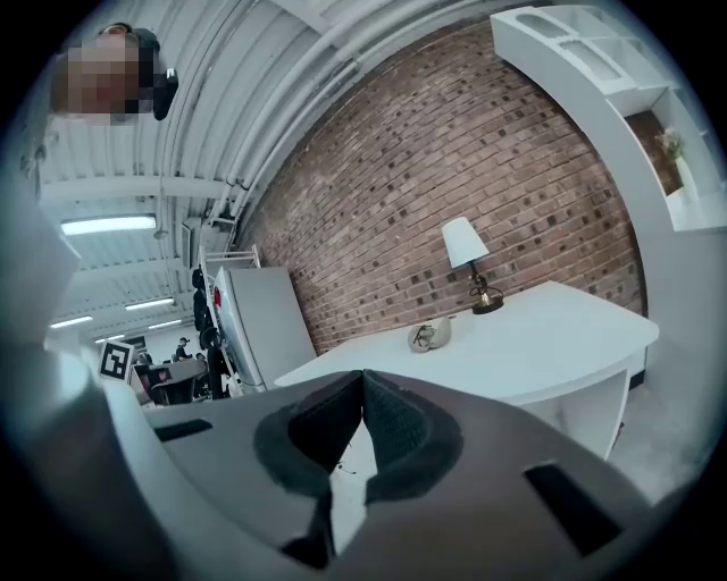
The case @ (429, 335) has a depth from the camera of 22.0 in.
The spot at (454, 156) has a depth from the camera of 25.8 in.
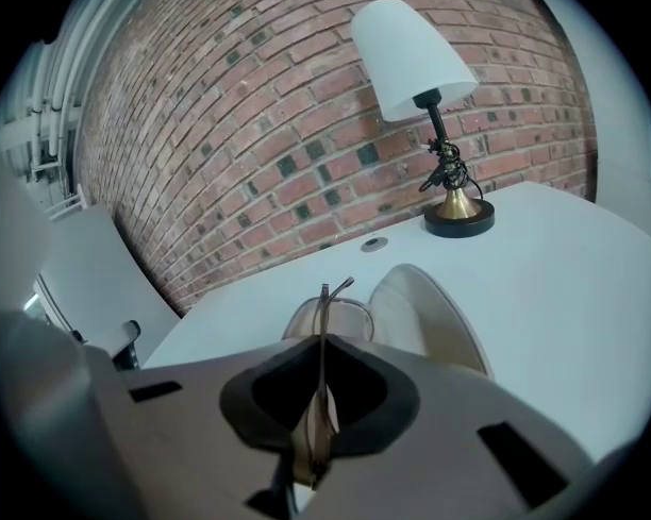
The spot at (295, 253) has a depth from the camera of 18.1 in.
The spot at (264, 216) has a depth from the camera of 16.3 in.
